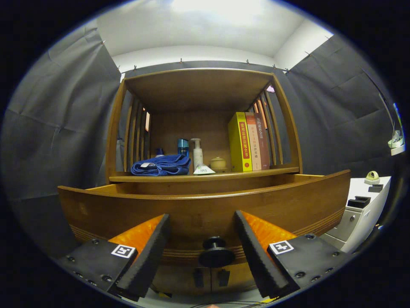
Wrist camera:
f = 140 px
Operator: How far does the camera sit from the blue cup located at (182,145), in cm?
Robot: The depth is 64.5 cm.
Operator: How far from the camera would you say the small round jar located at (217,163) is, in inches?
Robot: Maybe 24.5 in.
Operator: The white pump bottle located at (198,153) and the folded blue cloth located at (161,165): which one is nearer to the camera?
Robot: The closer one is the folded blue cloth.
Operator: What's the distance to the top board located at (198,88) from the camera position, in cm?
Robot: The camera is 51.3 cm from the top board located at (198,88).
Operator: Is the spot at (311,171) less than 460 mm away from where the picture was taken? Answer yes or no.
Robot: no
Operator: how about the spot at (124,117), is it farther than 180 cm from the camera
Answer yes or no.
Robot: no
